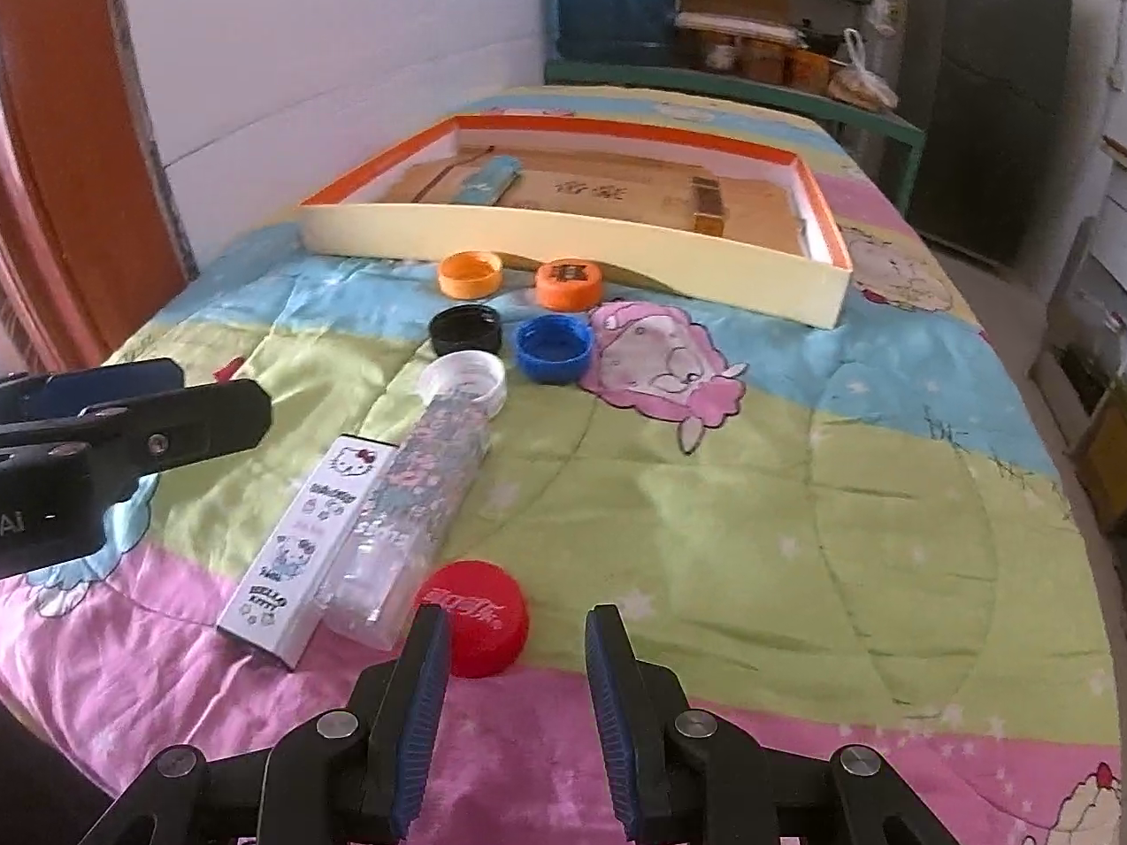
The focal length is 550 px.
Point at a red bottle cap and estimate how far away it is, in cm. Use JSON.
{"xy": [485, 605], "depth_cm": 13.6}
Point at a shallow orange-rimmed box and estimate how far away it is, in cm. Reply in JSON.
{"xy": [342, 221], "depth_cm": 27.1}
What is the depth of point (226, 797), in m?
0.06
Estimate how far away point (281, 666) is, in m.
0.13
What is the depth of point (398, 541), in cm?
14.3
